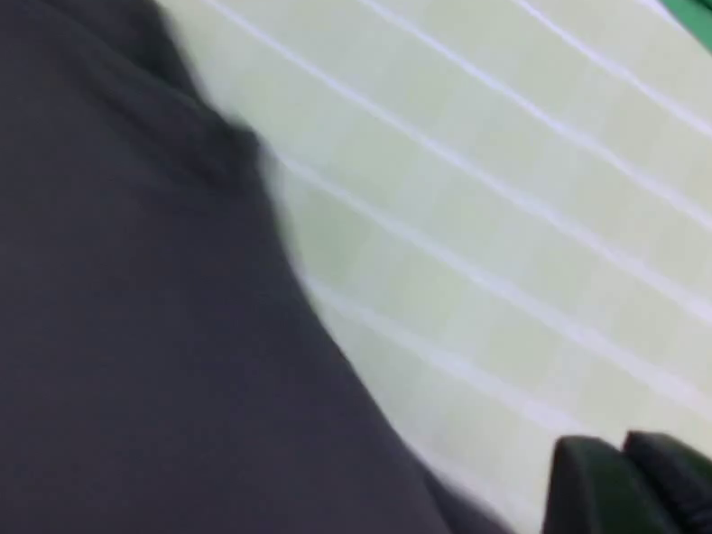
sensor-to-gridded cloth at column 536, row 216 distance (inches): 13.1
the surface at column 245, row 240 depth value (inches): 11.6
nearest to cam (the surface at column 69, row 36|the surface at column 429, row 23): surface at column 69, row 36
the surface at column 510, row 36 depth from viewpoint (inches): 13.3
